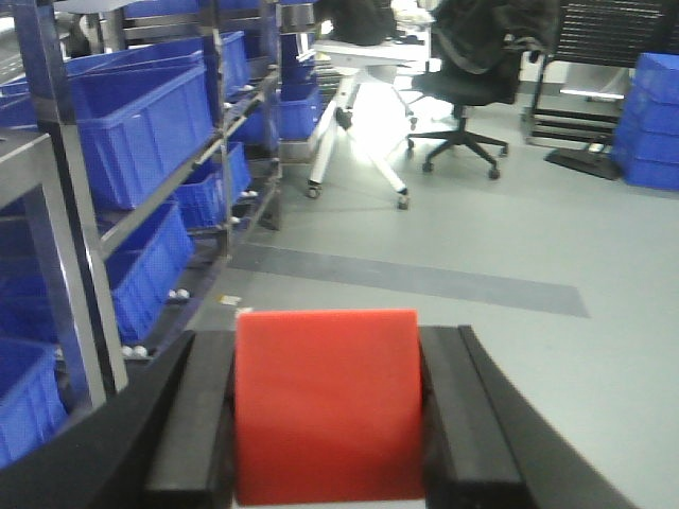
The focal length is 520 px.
The point at [329, 351] or the point at [289, 292], farther from camera?
The point at [289, 292].

If I'm looking through this camera, how far away is the point at [166, 332]?
1.31 m.

Taking 0.7 m as the threshold, is the point at [180, 311] beyond it from the camera?
Yes.

How far off is the point at [471, 261] from whoever took this picture?
2.18 m.

How far off is the point at [225, 291] from whoever took this picture?
1.91 m.

Estimate the camera's range to the point at [676, 325].
1.87 m.

